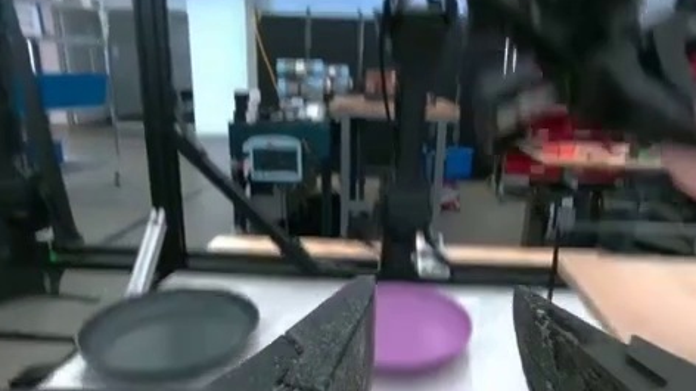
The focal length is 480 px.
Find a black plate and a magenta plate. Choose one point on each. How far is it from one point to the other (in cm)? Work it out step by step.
Black plate: pixel (171, 334), depth: about 57.2 cm
Magenta plate: pixel (423, 320), depth: about 62.4 cm
Difference across the image: about 30.6 cm
Depth difference = 62.4 - 57.2 = 5.2 cm
Total distance = sqrt(difference across the image^2 + depth difference^2) = sqrt(30.6^2 + 5.2^2) = 31.0 cm
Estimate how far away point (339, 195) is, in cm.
292.3
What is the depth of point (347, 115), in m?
2.660
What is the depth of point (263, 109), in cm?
273.5
